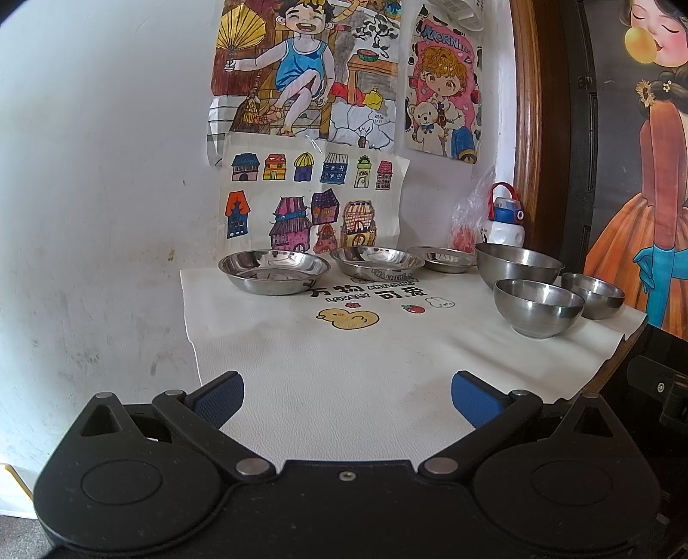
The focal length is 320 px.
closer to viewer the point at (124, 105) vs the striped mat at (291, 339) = Striped mat not visible.
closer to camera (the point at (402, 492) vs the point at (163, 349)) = The point at (402, 492).
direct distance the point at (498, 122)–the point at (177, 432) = 97.3 cm.
